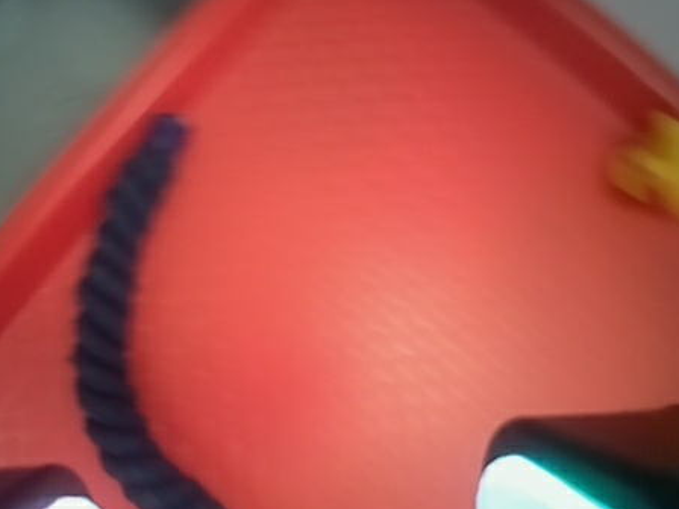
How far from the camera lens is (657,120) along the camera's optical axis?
184 mm

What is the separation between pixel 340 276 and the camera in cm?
16.9

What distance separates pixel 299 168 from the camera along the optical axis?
0.171 metres

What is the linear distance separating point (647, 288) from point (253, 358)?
0.144 meters

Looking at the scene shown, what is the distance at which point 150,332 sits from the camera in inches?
6.19

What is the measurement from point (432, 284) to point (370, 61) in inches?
3.15

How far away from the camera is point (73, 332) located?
15.2cm

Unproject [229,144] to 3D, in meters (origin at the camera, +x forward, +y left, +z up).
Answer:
(0.168, 0.037, 0.037)

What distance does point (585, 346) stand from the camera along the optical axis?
0.179 meters

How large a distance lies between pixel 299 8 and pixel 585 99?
0.355ft

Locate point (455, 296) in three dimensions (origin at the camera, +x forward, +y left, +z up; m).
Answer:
(0.174, -0.040, -0.014)

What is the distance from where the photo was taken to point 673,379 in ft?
0.599

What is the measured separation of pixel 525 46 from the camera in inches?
7.36

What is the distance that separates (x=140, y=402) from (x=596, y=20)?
203mm

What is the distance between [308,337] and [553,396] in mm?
89

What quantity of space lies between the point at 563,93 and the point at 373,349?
0.378ft

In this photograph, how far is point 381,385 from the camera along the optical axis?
167mm

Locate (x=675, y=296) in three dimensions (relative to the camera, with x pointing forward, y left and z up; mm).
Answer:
(186, -124, -15)
